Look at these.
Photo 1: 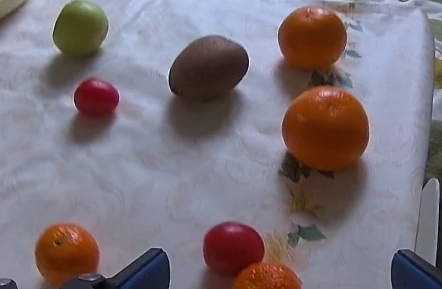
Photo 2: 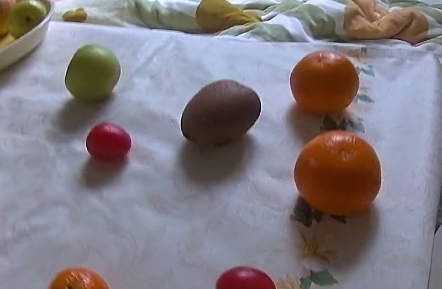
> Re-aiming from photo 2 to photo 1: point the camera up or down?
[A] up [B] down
[B] down
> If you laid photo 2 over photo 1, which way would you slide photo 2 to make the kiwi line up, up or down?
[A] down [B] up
[B] up
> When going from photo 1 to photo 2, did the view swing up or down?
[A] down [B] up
[B] up
